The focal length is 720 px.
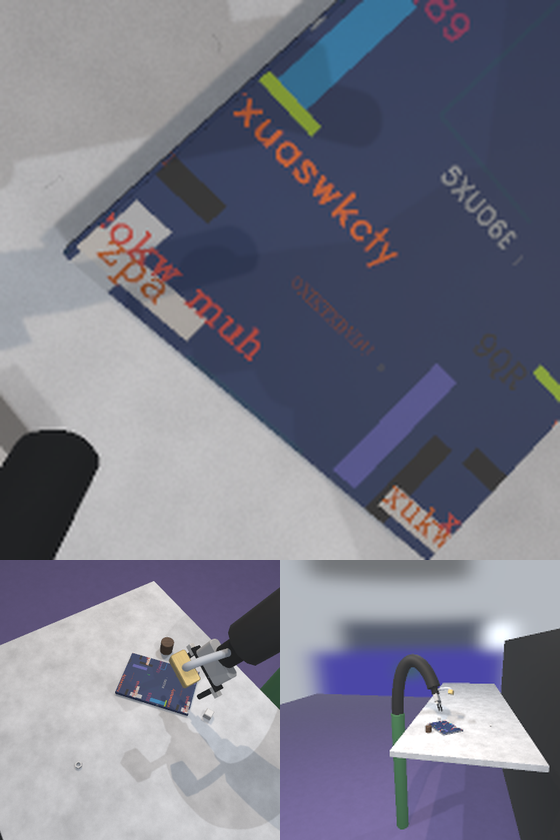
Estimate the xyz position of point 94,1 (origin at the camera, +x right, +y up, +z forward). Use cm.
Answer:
(-3.9, 6.0, 16.2)

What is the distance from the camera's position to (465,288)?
0.584ft

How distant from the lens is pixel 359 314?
6.94 inches

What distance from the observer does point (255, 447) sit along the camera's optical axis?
19.2 cm

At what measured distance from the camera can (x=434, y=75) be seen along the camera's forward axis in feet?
0.537

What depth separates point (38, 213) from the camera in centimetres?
17.2

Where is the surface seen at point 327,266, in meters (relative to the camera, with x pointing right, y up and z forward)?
(0.012, 0.003, 0.172)

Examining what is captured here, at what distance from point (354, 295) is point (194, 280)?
3.7 centimetres

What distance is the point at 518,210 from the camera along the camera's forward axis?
6.88 inches

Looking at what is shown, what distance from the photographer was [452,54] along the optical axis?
16.3 cm

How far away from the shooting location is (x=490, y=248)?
176mm

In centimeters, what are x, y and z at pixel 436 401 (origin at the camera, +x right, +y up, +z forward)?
(4.1, -3.2, 18.5)

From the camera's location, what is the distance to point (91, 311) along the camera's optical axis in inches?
7.03
